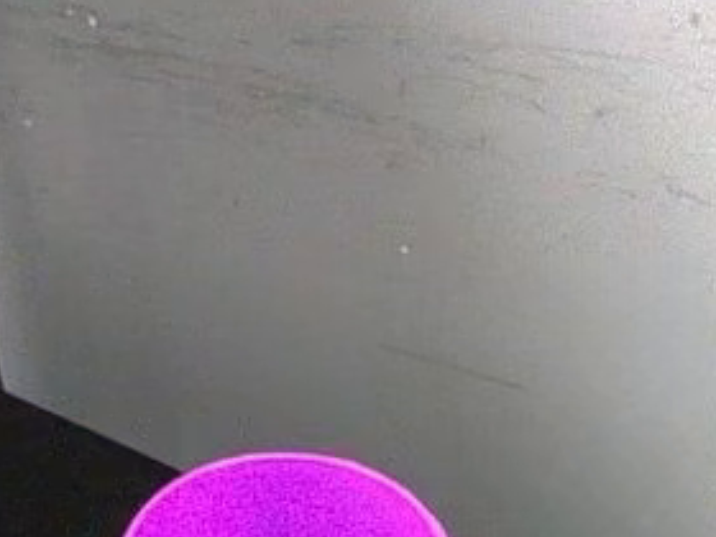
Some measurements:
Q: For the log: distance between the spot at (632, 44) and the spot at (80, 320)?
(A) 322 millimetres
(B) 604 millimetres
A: B
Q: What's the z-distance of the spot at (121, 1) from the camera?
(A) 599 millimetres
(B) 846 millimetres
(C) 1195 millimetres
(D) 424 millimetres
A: B
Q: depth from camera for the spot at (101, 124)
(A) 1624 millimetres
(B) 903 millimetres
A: B
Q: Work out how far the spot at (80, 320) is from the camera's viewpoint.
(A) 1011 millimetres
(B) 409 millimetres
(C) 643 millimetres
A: A
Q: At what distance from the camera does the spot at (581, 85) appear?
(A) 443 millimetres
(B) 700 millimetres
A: B
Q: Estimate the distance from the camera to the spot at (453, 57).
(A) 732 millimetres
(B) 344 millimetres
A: A
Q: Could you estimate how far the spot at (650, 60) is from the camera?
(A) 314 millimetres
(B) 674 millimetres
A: B
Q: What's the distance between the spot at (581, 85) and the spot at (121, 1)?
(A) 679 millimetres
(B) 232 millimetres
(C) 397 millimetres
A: C
